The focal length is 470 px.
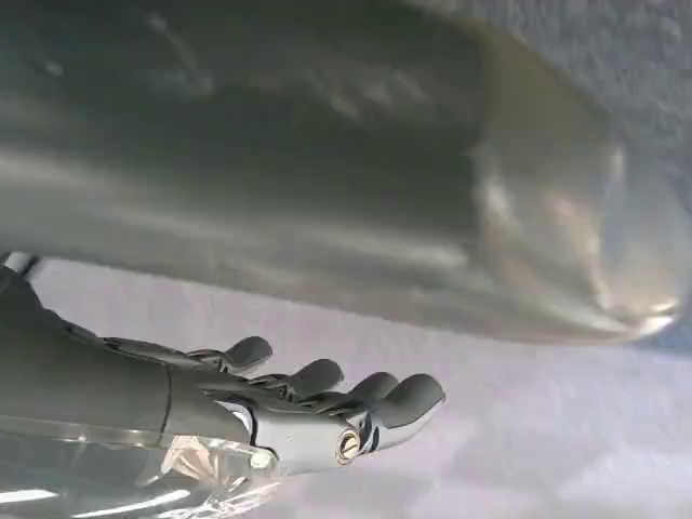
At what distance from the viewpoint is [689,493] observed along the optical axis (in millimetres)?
1903

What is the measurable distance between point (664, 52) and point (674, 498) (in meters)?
1.925

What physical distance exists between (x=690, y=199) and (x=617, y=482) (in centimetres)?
141.3

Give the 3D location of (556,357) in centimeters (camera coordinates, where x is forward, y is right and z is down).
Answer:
(136.9, 60.2, 28.2)

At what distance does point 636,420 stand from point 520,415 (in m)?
0.361

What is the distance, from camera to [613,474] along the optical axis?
184.2cm

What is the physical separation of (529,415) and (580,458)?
1.239 ft

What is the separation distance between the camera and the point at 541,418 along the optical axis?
1.608 meters

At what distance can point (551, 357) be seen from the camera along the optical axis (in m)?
1.370

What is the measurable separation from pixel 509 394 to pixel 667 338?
18.26 inches

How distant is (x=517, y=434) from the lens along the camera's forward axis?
168.8 cm

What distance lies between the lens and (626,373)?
139.2 centimetres

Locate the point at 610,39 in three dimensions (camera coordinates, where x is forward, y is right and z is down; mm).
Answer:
(786, 432, -361)

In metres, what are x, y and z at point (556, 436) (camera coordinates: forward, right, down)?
(1.673, 0.738, 0.623)

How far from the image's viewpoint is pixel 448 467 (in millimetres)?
1911

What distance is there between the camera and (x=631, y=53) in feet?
2.609

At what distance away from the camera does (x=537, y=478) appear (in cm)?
191.7
